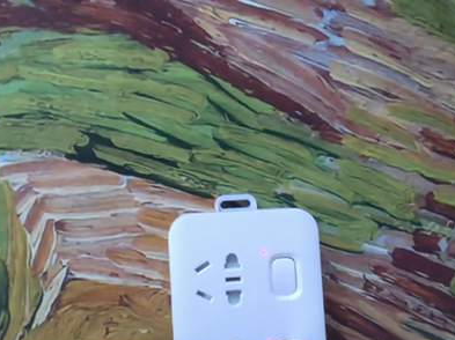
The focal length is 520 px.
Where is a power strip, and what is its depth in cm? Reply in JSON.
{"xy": [246, 259], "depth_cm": 25.0}
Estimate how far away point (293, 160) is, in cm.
28.1
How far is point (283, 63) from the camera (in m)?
0.28
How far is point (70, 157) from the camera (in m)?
0.27
